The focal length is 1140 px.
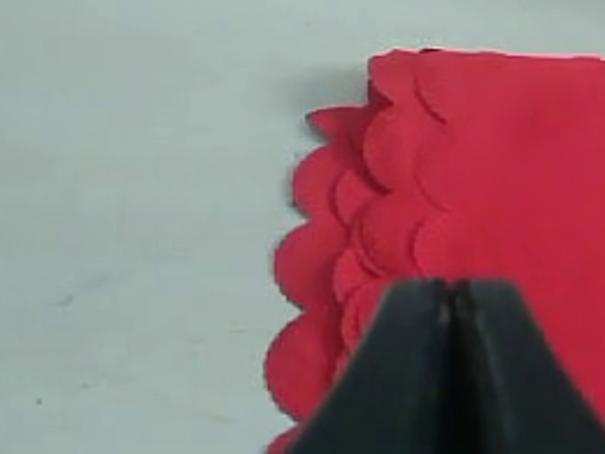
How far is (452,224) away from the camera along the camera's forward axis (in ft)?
1.186

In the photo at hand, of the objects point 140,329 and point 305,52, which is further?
point 305,52

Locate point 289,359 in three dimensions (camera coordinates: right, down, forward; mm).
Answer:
(-3, 36, 331)

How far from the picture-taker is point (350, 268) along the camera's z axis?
35.2 cm

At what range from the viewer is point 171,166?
1.281 ft

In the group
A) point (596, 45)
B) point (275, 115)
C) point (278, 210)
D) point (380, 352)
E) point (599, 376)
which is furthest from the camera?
point (596, 45)

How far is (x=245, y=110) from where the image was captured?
41.2 centimetres

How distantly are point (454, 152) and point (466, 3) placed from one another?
10.8 centimetres

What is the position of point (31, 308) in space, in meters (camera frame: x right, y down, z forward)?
(-0.076, 0.022, 0.347)

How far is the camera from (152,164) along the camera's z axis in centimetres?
39.1

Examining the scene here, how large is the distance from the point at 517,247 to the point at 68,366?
13.4 cm

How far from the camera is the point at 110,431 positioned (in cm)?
31.7

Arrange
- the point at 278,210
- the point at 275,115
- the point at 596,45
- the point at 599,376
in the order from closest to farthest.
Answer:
the point at 599,376
the point at 278,210
the point at 275,115
the point at 596,45

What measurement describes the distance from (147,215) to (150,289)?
0.103ft

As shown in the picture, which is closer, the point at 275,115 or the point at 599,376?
the point at 599,376

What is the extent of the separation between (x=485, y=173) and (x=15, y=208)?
5.89 inches

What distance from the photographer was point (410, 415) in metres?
0.090

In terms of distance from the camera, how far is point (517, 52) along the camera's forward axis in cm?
44.5

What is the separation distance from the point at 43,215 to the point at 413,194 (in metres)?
0.115

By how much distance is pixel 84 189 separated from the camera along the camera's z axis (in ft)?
1.255

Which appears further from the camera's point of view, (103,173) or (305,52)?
(305,52)

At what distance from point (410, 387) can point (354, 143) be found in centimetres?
30.5

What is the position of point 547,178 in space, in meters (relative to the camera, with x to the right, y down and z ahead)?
(0.082, -0.016, 0.379)
